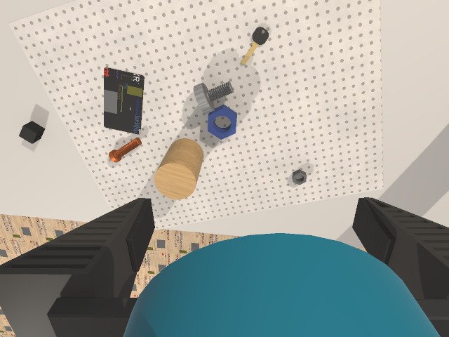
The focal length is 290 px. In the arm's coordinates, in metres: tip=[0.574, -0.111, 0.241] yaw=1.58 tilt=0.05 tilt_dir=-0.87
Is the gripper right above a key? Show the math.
Key: at (257, 41)
Where the gripper would land: (246, 81)
Gap right in the image ≈ 0.011 m
Gap up in the image ≈ 0.048 m
Image right, in the arm's axes = (cos(yaw), sin(yaw)) = (cos(1.58), sin(1.58)) = (-0.009, 1.000)
Image up, in the arm's axes = (-sin(yaw), cos(yaw)) = (-1.000, -0.009)
Move = gap right × image right + gap up × image up = 0.011 × (-0.009, 1.000) + 0.048 × (-1.000, -0.009) = (-0.048, 0.011) m
Target = tip + move = (0.574, -0.111) + (-0.048, 0.011) = (0.526, -0.100) m
Distance to move = √((-0.048)² + 0.011²) = 0.049 m
Lined up (within 0.02 m)? 0.049 ≥ 0.02, so no
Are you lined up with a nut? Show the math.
Nut: at (219, 130)
Where the gripper would land: (246, 81)
Gap right in the image ≈ -0.037 m
Gap up in the image ≈ -0.064 m
Image right, in the arm's axes = (cos(yaw), sin(yaw)) = (cos(1.58), sin(1.58)) = (-0.009, 1.000)
Image up, in the arm's axes = (-sin(yaw), cos(yaw)) = (-1.000, -0.009)
Move = gap right × image right + gap up × image up = -0.037 × (-0.009, 1.000) + (-0.064) × (-1.000, -0.009) = (0.064, -0.036) m
Target = tip + move = (0.574, -0.111) + (0.064, -0.036) = (0.638, -0.147) m
Distance to move = √(0.064² + (-0.036)²) = 0.073 m
Lined up (within 0.02 m)? 0.073 ≥ 0.02, so no
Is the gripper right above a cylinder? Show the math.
Cylinder: at (179, 169)
Where the gripper would land: (246, 81)
Gap right in the image ≈ -0.081 m
Gap up in the image ≈ -0.090 m
Image right, in the arm's axes = (cos(yaw), sin(yaw)) = (cos(1.58), sin(1.58)) = (-0.009, 1.000)
Image up, in the arm's axes = (-sin(yaw), cos(yaw)) = (-1.000, -0.009)
Move = gap right × image right + gap up × image up = -0.081 × (-0.009, 1.000) + (-0.090) × (-1.000, -0.009) = (0.091, -0.080) m
Target = tip + move = (0.574, -0.111) + (0.091, -0.080) = (0.665, -0.191) m
Distance to move = √(0.091² + (-0.080)²) = 0.121 m
Lined up (within 0.02 m)? 0.121 ≥ 0.02, so no
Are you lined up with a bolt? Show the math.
Bolt: at (210, 95)
Where the gripper would land: (246, 81)
Gap right in the image ≈ -0.045 m
Gap up in the image ≈ -0.013 m
Image right, in the arm's axes = (cos(yaw), sin(yaw)) = (cos(1.58), sin(1.58)) = (-0.009, 1.000)
Image up, in the arm's axes = (-sin(yaw), cos(yaw)) = (-1.000, -0.009)
Move = gap right × image right + gap up × image up = -0.045 × (-0.009, 1.000) + (-0.013) × (-1.000, -0.009) = (0.013, -0.045) m
Target = tip + move = (0.574, -0.111) + (0.013, -0.045) = (0.587, -0.156) m
Distance to move = √(0.013² + (-0.045)²) = 0.047 m
Lined up (within 0.02 m)? 0.047 ≥ 0.02, so no
